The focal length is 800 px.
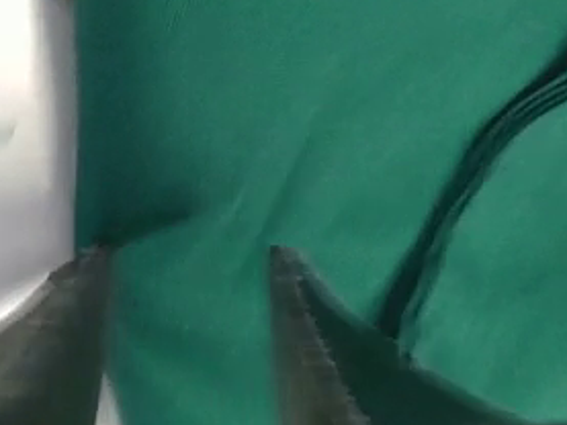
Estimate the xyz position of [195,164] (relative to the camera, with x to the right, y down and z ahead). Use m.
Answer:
(-0.017, -0.009, 0.152)

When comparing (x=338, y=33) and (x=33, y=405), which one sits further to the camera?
(x=338, y=33)

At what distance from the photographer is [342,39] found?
16.1cm

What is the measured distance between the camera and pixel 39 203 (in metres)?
0.141

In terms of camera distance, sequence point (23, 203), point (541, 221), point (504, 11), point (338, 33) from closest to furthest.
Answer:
point (23, 203)
point (338, 33)
point (504, 11)
point (541, 221)

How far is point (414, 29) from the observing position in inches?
6.87

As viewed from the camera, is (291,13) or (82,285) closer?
(82,285)

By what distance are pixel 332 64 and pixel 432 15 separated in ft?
0.101

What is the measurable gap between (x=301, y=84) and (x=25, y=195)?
0.058 m

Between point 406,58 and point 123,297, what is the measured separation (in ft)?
0.263

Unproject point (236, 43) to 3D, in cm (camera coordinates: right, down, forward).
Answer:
(-0.9, -3.1, 14.4)

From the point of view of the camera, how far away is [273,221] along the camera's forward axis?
174 mm

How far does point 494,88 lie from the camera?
0.206 metres

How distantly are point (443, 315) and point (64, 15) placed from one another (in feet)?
0.478

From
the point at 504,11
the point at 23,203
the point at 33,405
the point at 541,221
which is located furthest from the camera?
the point at 541,221

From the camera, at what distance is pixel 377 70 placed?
0.566ft

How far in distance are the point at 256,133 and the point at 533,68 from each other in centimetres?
9.4

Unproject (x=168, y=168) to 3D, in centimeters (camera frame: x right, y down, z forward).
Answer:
(-2.2, -0.8, 14.8)

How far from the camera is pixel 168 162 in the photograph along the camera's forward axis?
0.148 m

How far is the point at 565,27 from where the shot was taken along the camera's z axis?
0.707 feet

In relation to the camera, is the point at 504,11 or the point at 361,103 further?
the point at 504,11

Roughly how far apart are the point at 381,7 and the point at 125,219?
2.69 inches

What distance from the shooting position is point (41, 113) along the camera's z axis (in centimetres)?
13.2
